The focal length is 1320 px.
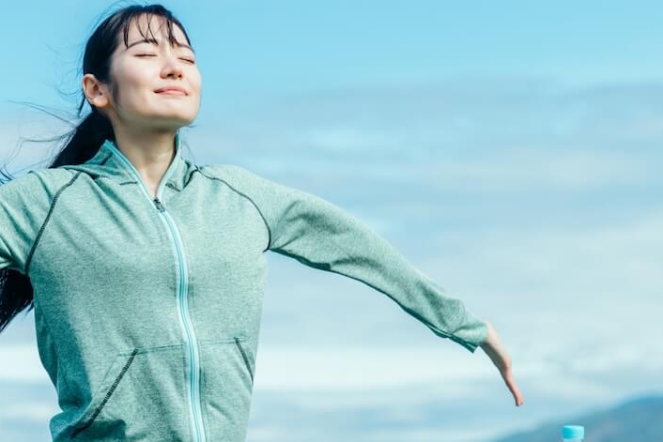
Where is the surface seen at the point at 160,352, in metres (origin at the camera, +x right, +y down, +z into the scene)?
(-0.82, 0.63, 6.28)

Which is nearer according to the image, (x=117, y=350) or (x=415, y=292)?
(x=117, y=350)

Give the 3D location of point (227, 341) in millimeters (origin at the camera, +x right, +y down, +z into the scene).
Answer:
(-512, 593, 6494)

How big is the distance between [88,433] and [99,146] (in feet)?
5.32

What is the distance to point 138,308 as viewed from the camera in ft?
20.7

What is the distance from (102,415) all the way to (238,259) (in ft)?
3.45

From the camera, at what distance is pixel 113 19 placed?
6.86m

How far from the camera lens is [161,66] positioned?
6.57 meters

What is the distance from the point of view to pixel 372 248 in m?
7.34

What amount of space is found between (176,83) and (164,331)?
4.07 ft

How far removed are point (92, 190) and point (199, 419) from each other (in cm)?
128

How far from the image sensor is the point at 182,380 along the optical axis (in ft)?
20.7

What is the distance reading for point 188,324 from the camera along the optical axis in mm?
6375

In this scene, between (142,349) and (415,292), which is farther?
(415,292)

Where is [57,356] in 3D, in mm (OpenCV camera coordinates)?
(-1355, 671, 6453)

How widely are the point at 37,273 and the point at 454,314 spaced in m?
2.34

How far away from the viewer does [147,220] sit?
6.49 meters

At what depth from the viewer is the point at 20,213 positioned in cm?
654

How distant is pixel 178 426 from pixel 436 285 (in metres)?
1.86

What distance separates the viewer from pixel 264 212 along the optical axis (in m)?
7.01
